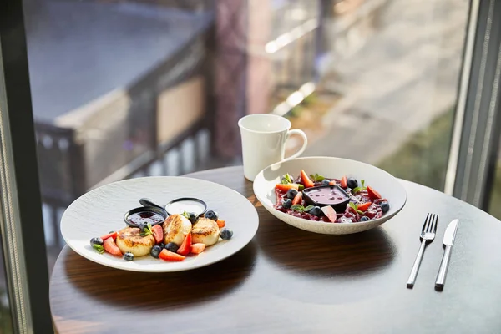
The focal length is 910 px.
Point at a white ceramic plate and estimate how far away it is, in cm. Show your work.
Pixel: (159, 191)
Endpoints: (61, 221), (258, 218)
Size in pixels = sqrt((258 - 61)^2 + (221 - 218)^2) = 197 px
Real size: about 28.7 cm
Distance from the camera = focal length * real size / size in pixels = 910 * 28.7 / 197 = 132.6 cm
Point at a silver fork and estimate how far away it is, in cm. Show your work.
Pixel: (424, 240)
Endpoints: (409, 287), (434, 214)
Size in pixels = sqrt((434 - 409)^2 + (287 - 214)^2) = 77 px
Real size: about 11.3 cm
Distance from the camera = focal length * real size / size in pixels = 910 * 11.3 / 77 = 133.5 cm
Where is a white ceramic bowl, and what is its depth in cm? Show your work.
Pixel: (332, 172)
Endpoints: (254, 185), (406, 195)
Size in pixels = sqrt((406 - 254)^2 + (195 - 185)^2) = 152 px
Real size: about 23.7 cm
Distance from the camera = focal length * real size / size in pixels = 910 * 23.7 / 152 = 141.9 cm
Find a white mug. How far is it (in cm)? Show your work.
Pixel: (265, 141)
Endpoints: (244, 175), (286, 118)
Size in pixels = sqrt((286 - 244)^2 + (175 - 118)^2) = 71 px
Real size: about 11.4 cm
Distance from the camera = focal length * real size / size in pixels = 910 * 11.4 / 71 = 146.1 cm
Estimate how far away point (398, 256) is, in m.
1.263
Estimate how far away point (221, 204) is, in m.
1.357
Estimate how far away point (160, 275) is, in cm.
121.4
